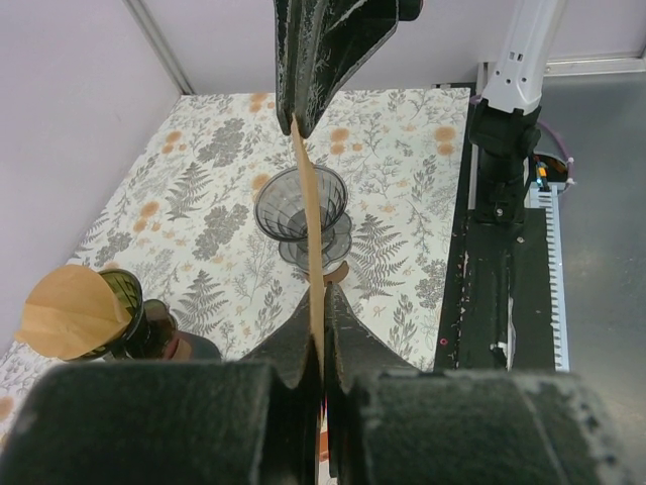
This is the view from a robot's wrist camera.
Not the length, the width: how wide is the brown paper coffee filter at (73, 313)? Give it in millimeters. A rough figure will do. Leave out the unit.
90
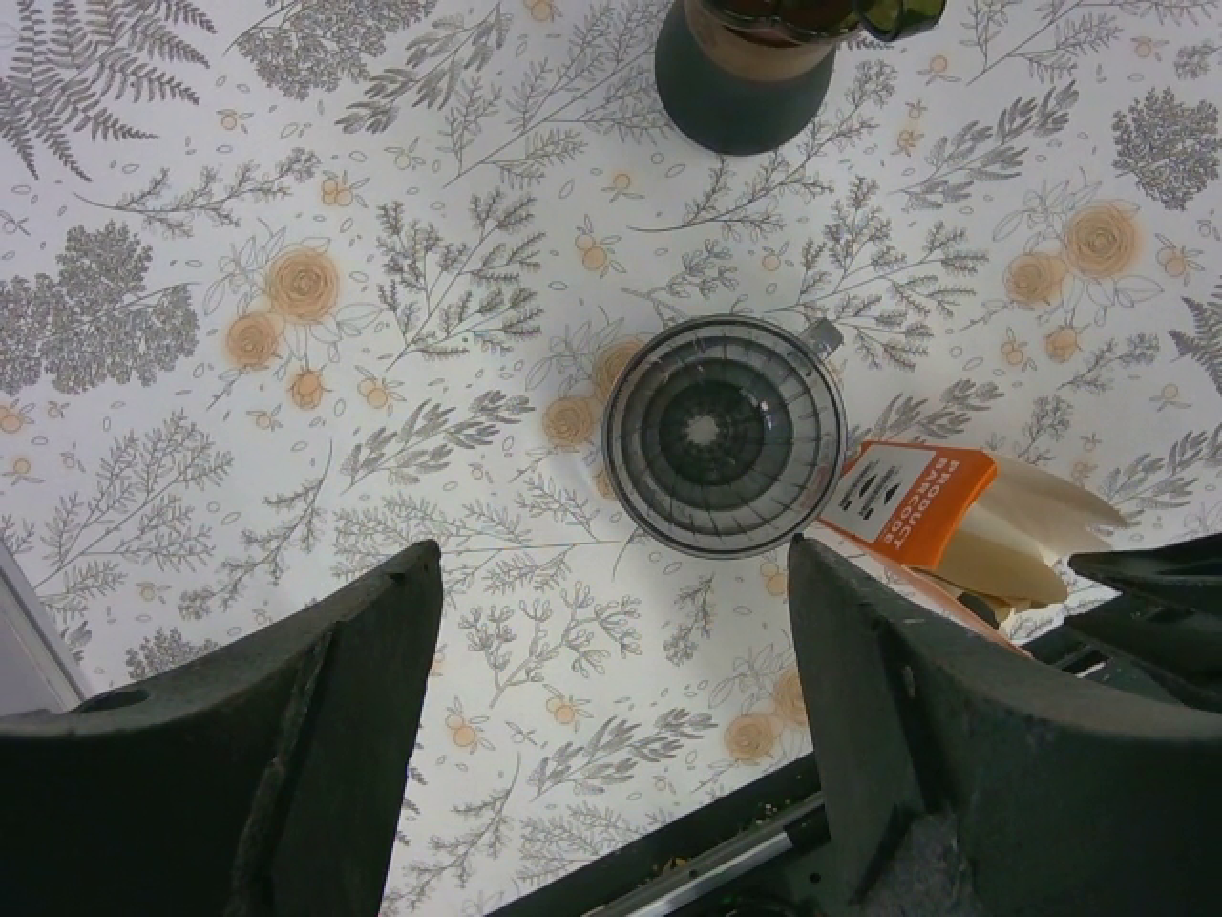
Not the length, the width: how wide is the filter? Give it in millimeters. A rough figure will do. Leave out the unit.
104
